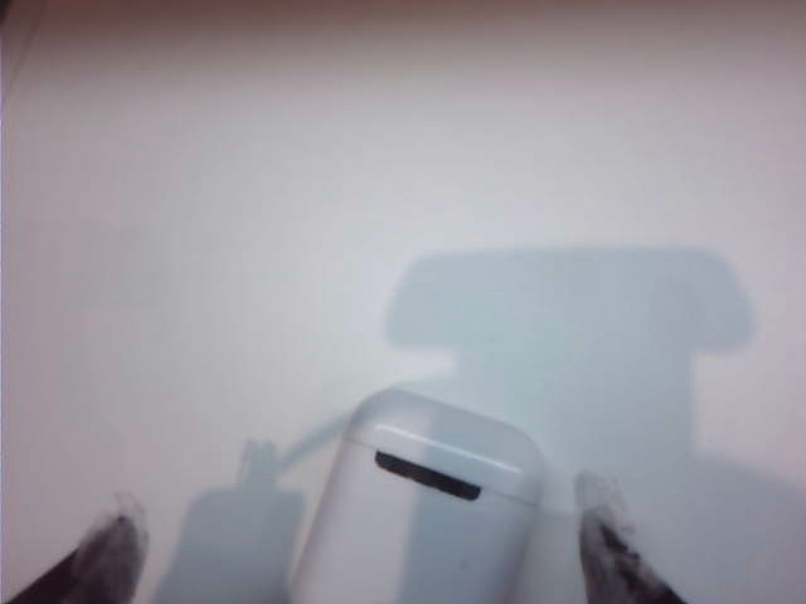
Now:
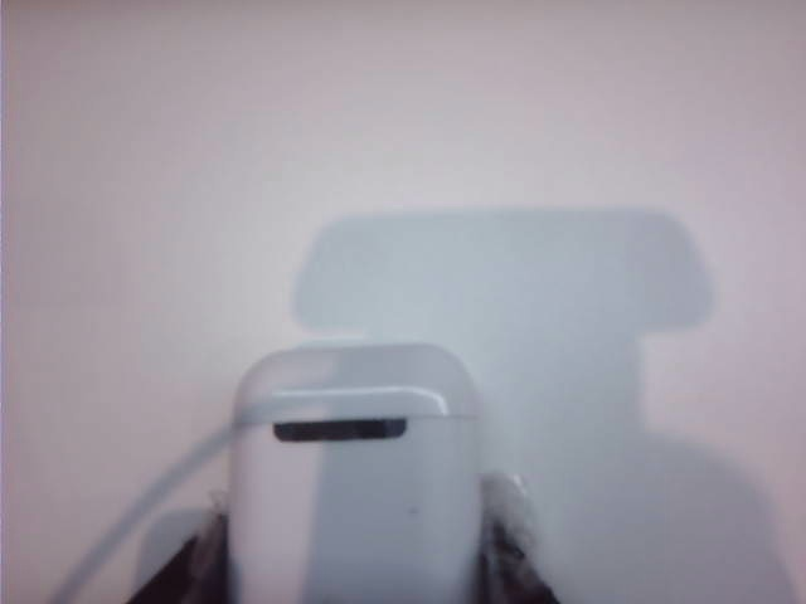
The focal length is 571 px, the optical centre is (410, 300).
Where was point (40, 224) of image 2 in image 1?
[171, 277]
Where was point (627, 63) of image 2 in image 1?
[655, 159]
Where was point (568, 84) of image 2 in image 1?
[603, 176]
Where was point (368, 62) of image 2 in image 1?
[436, 153]
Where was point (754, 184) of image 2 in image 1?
[762, 266]
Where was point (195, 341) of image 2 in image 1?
[290, 377]
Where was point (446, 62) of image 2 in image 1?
[501, 154]
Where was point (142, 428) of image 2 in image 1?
[246, 446]
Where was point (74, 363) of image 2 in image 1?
[194, 390]
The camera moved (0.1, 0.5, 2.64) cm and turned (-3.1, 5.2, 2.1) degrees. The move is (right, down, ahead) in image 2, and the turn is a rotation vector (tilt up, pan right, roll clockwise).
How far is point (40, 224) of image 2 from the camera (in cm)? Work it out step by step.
Match in image 1: (171, 277)
Lens distortion: small
Without the rotation = (171, 277) rotated by (3.1, -5.2, -2.1) degrees = (105, 254)
Parallax in x = 105 − 40 = 65 px
Pixels from centre = 105 − 410 = -305 px
Depth = (focal length × move right − pixels from centre × move ahead) ÷ parallax = (571 × 0.1 − (-305) × 2.64) ÷ 65 = (57.1 − (-805.2)) ÷ 65 = 862.3 ÷ 65 = 13.3 cm
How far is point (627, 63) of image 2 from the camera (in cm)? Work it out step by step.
Match in image 1: (655, 159)
Lens distortion: small
Without the rotation = (655, 159) rotated by (3.1, -5.2, -2.1) degrees = (593, 123)
Parallax in y = 123 − 63 = 60 px
Pixels from centre = 123 − 300 = -177 px
Depth = (focal length × move down − pixels from centre × move ahead) ÷ parallax = (571 × 0.5 − (-177) × 2.64) ÷ 60 = (285.5 − (-467.28)) ÷ 60 = 752.78 ÷ 60 = 12.5 cm
